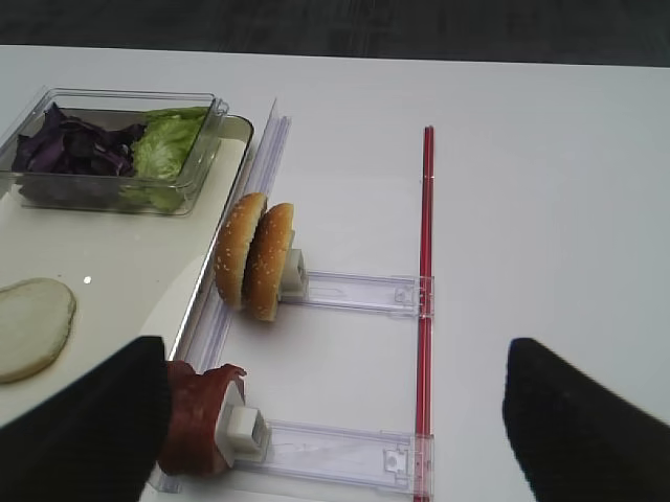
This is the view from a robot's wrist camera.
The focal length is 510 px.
the surface at 363,194 depth value	50.8 cm
straight-line distance the surface at 442,318 to the surface at 521,425	30.9 cm
the surface at 442,318 camera range	41.3 cm
3D dist the surface at 363,194 to the surface at 109,200	24.4 cm
